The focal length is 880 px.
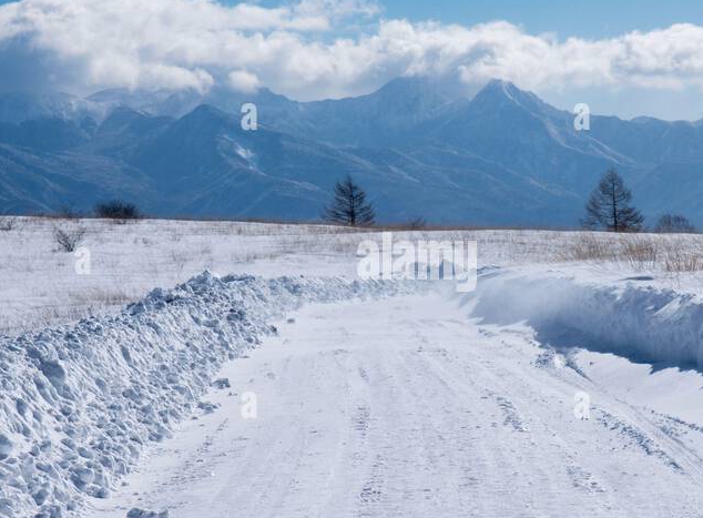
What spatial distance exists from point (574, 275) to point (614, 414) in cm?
1085

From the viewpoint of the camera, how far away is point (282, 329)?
1884cm

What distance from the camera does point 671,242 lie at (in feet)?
125

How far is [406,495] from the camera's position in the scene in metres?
7.34

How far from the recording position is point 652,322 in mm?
14145

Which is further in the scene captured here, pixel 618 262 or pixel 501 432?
pixel 618 262

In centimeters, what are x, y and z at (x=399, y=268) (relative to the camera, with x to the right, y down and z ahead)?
(199, 43, 3571)

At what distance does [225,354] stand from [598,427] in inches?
286

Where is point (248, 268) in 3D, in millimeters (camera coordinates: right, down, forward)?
(-3849, 413, 33863)

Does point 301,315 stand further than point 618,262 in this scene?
No

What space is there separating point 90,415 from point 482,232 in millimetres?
46606

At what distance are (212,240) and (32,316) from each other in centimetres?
2904

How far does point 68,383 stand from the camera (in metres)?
9.63

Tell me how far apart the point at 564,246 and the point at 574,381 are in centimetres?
2722

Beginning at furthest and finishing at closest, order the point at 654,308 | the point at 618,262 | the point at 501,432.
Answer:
the point at 618,262, the point at 654,308, the point at 501,432

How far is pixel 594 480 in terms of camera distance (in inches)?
295

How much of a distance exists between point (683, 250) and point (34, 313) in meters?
22.7

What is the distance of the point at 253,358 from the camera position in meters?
15.1

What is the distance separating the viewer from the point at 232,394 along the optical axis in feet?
40.2

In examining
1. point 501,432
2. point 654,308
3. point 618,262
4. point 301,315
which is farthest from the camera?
point 618,262

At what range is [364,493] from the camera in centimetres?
746

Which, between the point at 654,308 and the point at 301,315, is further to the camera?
the point at 301,315

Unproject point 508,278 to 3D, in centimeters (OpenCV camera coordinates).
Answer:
(419, 54, 2317)
